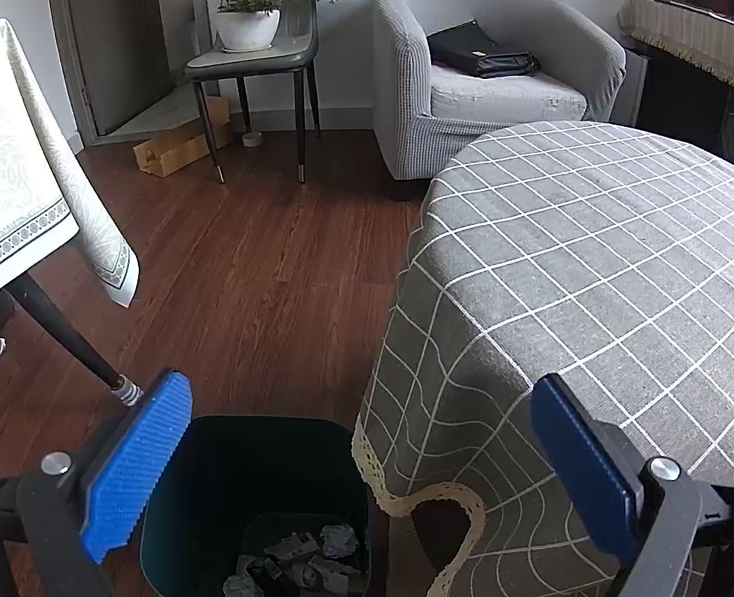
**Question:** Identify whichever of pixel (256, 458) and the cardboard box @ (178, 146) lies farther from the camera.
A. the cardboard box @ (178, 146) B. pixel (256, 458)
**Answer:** A.

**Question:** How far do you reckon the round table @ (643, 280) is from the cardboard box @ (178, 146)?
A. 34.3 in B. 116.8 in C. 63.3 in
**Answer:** C.

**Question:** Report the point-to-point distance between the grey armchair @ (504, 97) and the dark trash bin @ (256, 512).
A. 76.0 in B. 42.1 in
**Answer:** B.

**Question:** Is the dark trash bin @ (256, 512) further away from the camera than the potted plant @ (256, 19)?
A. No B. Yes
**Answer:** A.

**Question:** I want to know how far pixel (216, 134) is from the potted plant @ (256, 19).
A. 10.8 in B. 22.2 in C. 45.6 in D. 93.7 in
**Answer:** B.

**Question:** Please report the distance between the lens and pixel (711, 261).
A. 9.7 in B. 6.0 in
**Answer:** A.

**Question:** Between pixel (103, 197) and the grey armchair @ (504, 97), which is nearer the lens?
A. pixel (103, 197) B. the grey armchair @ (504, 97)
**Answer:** B.

